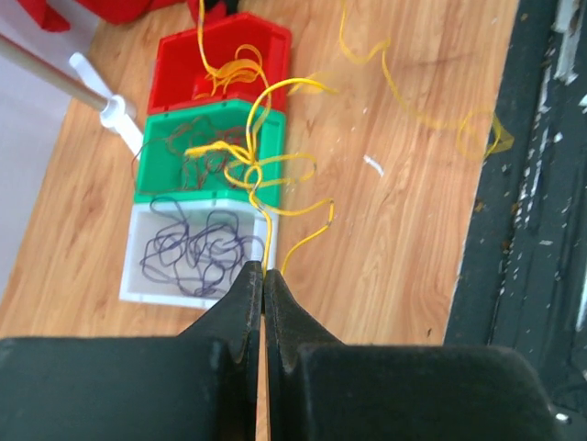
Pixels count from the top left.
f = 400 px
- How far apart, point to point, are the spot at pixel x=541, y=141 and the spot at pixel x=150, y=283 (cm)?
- 45 cm
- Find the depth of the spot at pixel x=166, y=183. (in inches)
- 21 in
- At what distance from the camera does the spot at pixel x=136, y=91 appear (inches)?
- 26 in
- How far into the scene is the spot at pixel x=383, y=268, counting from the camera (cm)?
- 43 cm
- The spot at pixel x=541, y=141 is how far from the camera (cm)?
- 41 cm
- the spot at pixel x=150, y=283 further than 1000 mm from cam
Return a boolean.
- false
